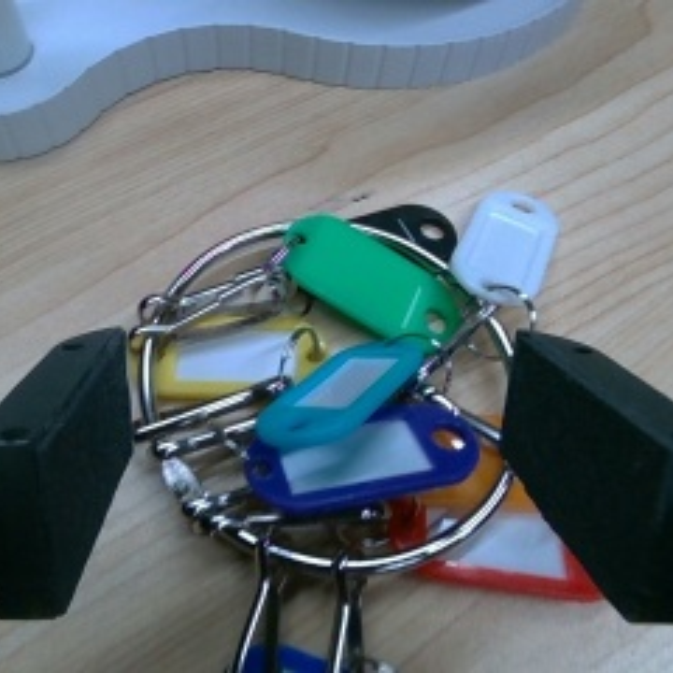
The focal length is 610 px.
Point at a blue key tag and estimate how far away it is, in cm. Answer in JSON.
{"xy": [323, 408], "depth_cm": 11.8}
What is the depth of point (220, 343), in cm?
14.5
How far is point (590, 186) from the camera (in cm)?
17.5
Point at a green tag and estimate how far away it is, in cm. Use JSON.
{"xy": [374, 287], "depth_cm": 14.6}
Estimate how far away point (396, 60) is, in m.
0.183
